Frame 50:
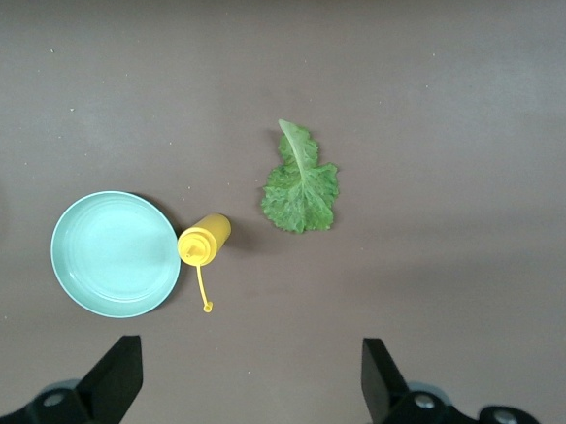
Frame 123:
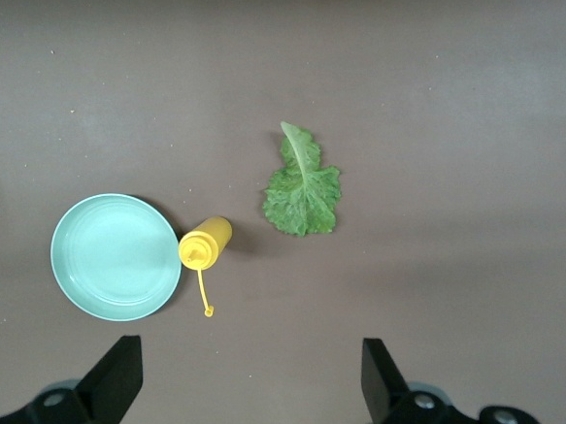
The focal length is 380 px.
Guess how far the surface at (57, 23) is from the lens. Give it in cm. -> 53.8 cm
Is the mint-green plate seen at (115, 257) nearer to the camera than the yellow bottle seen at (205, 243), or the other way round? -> the yellow bottle
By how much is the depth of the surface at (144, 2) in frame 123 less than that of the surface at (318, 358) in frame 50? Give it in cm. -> 8.3 cm
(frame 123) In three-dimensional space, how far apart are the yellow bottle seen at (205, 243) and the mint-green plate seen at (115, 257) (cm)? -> 23.3 cm
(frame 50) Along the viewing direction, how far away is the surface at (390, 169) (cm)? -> 57.2 cm
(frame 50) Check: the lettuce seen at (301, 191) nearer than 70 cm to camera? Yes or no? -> yes
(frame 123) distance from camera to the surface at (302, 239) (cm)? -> 58.3 cm
